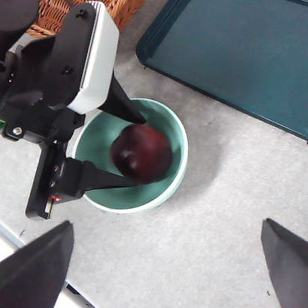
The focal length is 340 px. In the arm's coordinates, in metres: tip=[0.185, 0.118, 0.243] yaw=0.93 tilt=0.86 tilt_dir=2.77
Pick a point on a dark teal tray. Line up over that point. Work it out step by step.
Dark teal tray: pixel (267, 52)
Going straight down, the gripper lands at: (237, 281)
Offset right in the image ≈ 0.058 m
Offset up in the image ≈ 0.244 m
Image right, in the arm's axes = (cos(yaw), sin(yaw)) = (cos(0.93), sin(0.93)) = (0.598, 0.802)
Image up, in the arm's axes = (-sin(yaw), cos(yaw)) = (-0.802, 0.598)
Move = offset right × image right + offset up × image up = 0.058 × (0.598, 0.802) + 0.244 × (-0.802, 0.598) = (-0.161, 0.192) m
New position = tip + move = (0.185, 0.118) + (-0.161, 0.192) = (0.024, 0.310) m
Length of the move = √((-0.161)² + 0.192²) = 0.251 m
Lined up to begin with (within 0.02 m)? 0.251 ≥ 0.02, so no
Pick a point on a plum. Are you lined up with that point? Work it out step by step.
Plum: pixel (141, 153)
Going straight down, the gripper lands at: (237, 281)
Offset right in the image ≈ -0.073 m
Offset up in the image ≈ 0.109 m
Image right, in the arm's axes = (cos(yaw), sin(yaw)) = (cos(0.93), sin(0.93)) = (0.598, 0.802)
Image up, in the arm's axes = (-sin(yaw), cos(yaw)) = (-0.802, 0.598)
Move = offset right × image right + offset up × image up = -0.073 × (0.598, 0.802) + 0.109 × (-0.802, 0.598) = (-0.131, 0.007) m
New position = tip + move = (0.185, 0.118) + (-0.131, 0.007) = (0.054, 0.125) m
Length of the move = √((-0.131)² + 0.007²) = 0.131 m
Lined up (within 0.02 m)? 0.131 ≥ 0.02, so no
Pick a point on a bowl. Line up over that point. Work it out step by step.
Bowl: pixel (176, 169)
Going straight down, the gripper lands at: (237, 281)
Offset right in the image ≈ -0.048 m
Offset up in the image ≈ 0.104 m
Image right, in the arm's axes = (cos(yaw), sin(yaw)) = (cos(0.93), sin(0.93)) = (0.598, 0.802)
Image up, in the arm's axes = (-sin(yaw), cos(yaw)) = (-0.802, 0.598)
Move = offset right × image right + offset up × image up = -0.048 × (0.598, 0.802) + 0.104 × (-0.802, 0.598) = (-0.112, 0.024) m
New position = tip + move = (0.185, 0.118) + (-0.112, 0.024) = (0.073, 0.142) m
Length of the move = √((-0.112)² + 0.024²) = 0.115 m
Lined up to begin with (within 0.02 m)? 0.115 ≥ 0.02, so no
